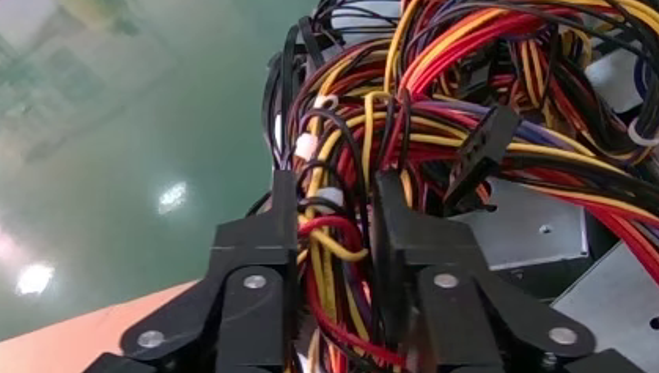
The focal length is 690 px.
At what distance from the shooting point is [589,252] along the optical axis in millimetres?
242

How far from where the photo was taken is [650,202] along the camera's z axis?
0.169 metres

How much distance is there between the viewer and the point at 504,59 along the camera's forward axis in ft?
0.866

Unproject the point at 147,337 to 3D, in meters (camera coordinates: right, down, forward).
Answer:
(-0.027, 0.022, 0.101)

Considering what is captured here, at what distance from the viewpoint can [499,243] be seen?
0.263 metres

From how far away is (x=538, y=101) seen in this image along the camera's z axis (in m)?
0.262

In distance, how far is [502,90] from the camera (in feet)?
0.873

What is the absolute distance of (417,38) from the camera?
0.241m

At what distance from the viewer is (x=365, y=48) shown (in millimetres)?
326

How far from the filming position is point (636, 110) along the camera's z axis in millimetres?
265
